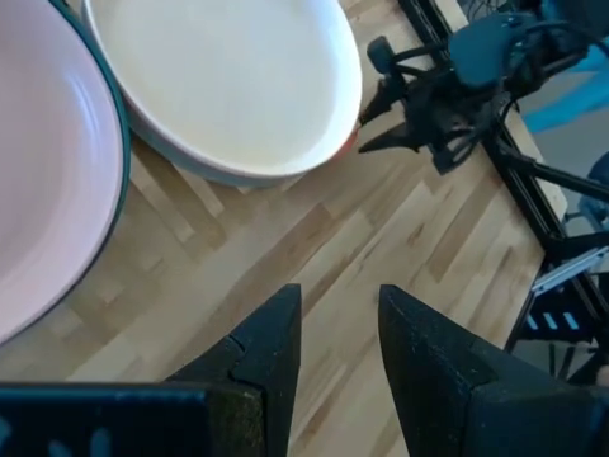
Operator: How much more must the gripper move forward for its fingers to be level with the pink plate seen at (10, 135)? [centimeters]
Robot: roughly 10.7 centimetres
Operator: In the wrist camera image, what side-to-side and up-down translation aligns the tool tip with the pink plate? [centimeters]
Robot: left by 15.7 centimetres and up by 3.2 centimetres
